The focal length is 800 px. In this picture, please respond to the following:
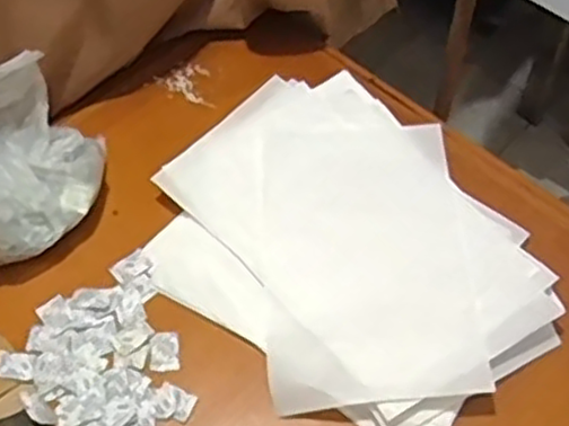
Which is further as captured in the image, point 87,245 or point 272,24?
point 272,24

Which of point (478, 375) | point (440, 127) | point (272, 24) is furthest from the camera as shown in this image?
point (272, 24)

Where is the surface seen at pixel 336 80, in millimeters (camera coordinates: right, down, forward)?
(67, -168, 1006)

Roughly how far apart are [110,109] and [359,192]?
1.118 ft

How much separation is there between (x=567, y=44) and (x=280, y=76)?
1005mm

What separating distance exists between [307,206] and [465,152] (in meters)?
0.21

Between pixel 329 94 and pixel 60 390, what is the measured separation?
47.1 centimetres

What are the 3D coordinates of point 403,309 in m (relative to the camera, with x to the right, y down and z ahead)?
(0.124, 0.100, 0.826)

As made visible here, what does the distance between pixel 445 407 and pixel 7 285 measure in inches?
19.00

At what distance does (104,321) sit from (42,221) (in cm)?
12.9

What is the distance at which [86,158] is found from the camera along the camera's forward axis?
0.89 metres

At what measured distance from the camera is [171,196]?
0.89 metres

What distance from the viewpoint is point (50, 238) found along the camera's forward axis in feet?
2.85

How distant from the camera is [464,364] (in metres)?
0.77

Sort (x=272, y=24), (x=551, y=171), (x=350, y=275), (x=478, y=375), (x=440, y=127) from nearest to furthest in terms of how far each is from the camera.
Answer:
1. (x=478, y=375)
2. (x=350, y=275)
3. (x=440, y=127)
4. (x=272, y=24)
5. (x=551, y=171)

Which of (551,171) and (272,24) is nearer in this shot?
(272,24)

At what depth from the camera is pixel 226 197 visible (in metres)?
0.90

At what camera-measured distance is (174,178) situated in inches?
35.36

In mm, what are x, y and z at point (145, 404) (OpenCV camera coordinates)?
(-136, 187, 783)

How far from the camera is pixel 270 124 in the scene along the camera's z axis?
962 mm

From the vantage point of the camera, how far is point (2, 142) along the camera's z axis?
0.87m

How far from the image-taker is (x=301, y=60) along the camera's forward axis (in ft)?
3.53

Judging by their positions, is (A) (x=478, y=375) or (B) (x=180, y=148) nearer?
(A) (x=478, y=375)
